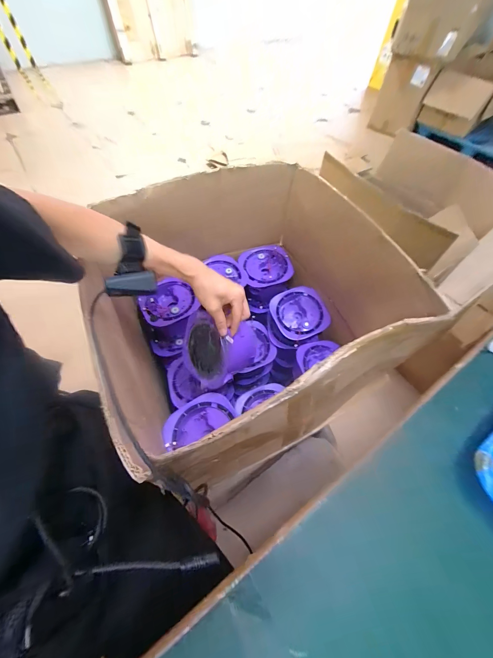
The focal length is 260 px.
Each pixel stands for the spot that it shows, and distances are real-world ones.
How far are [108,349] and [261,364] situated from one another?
0.368 m

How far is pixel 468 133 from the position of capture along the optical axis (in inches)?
76.95

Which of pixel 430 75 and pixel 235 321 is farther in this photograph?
pixel 430 75

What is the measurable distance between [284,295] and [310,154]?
1.676 metres

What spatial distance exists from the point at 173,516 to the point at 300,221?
627mm

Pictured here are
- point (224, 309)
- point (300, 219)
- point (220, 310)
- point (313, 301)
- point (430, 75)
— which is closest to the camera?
point (220, 310)

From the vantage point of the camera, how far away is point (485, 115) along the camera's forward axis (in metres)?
1.823

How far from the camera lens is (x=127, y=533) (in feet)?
0.980

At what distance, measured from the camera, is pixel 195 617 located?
167mm

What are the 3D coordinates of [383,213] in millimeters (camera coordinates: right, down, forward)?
(375, -318, 703)

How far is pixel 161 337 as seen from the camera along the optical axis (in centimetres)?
68.1

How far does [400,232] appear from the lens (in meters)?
0.690

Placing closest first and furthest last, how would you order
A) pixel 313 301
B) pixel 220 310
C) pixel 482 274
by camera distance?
pixel 220 310
pixel 313 301
pixel 482 274

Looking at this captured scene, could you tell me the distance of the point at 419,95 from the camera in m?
1.799

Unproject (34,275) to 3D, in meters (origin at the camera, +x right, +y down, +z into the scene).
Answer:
(-0.194, -0.049, 0.234)

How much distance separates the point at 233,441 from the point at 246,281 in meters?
0.432

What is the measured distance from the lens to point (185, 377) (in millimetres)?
639

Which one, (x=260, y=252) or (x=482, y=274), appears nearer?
(x=260, y=252)

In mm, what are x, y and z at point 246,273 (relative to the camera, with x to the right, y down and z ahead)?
(-1, -149, 683)

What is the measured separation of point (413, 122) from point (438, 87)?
0.220 metres

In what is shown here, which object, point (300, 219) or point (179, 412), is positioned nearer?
point (179, 412)

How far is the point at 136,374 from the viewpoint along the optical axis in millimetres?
509

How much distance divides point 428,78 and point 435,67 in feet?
0.173
